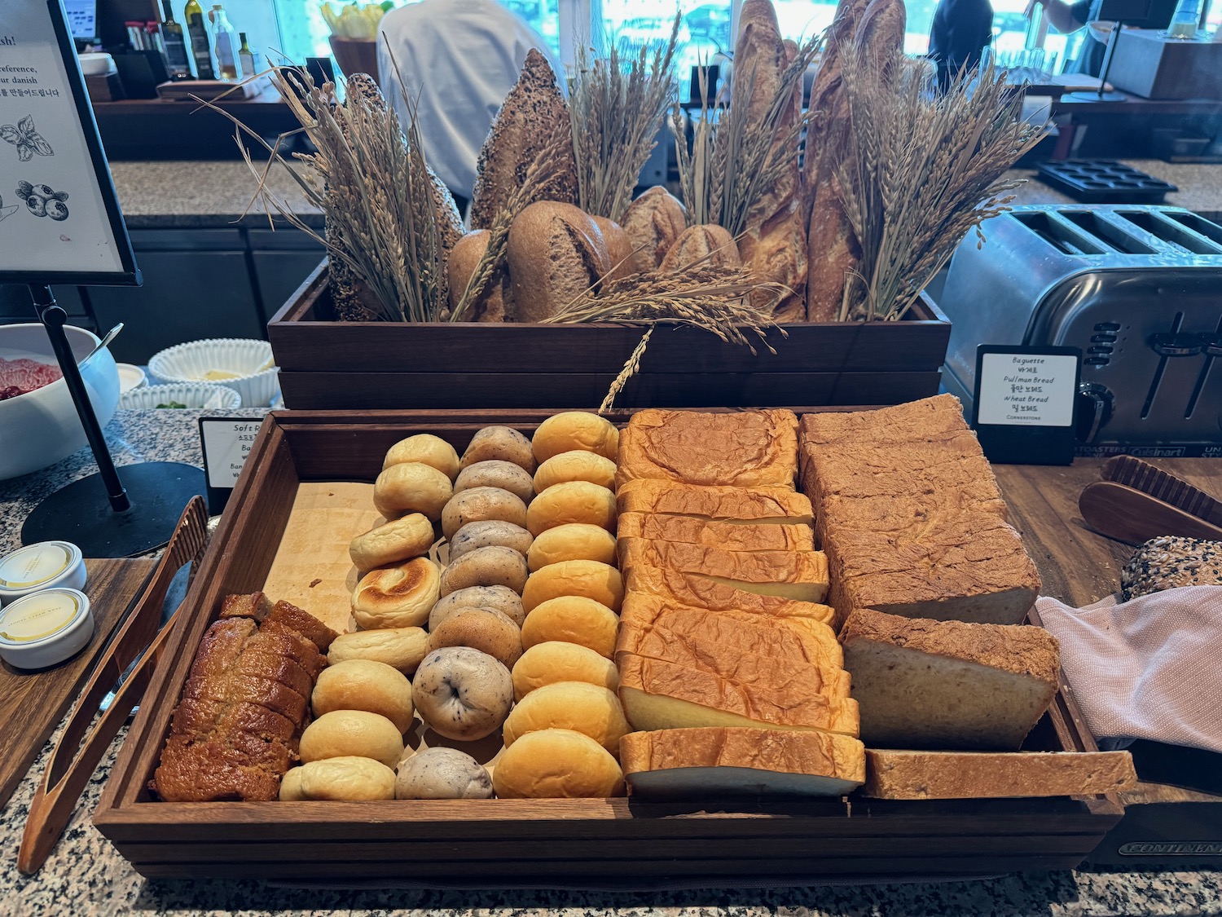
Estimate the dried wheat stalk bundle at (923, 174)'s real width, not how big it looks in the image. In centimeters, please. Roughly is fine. 16 cm
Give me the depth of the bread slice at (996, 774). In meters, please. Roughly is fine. 0.59 m
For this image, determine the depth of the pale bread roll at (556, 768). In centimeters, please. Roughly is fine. 61 cm
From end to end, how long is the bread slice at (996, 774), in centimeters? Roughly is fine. 17 cm
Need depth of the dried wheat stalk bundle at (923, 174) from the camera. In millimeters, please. 885 mm
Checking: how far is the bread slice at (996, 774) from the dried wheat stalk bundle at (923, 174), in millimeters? 556 mm
